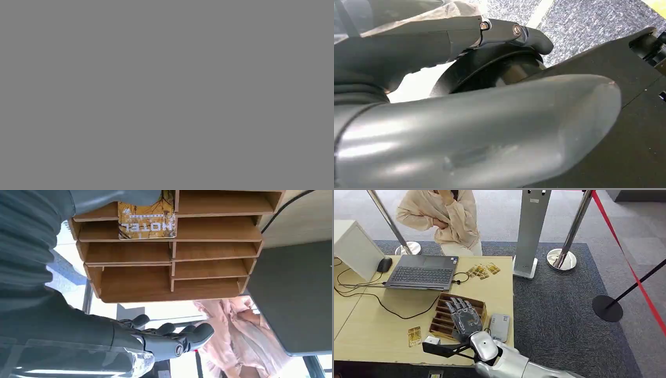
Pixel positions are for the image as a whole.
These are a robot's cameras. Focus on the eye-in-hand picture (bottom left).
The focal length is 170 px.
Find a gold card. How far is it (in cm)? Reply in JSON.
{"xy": [146, 219], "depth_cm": 16.0}
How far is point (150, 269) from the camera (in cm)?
25.1
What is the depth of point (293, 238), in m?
0.342
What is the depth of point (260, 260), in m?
0.322
